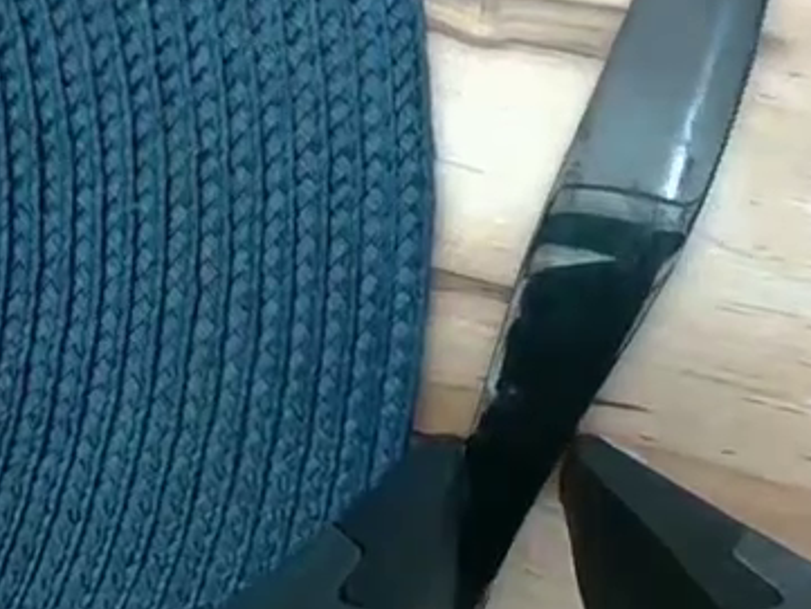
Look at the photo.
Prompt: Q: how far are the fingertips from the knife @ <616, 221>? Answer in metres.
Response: 0.038 m

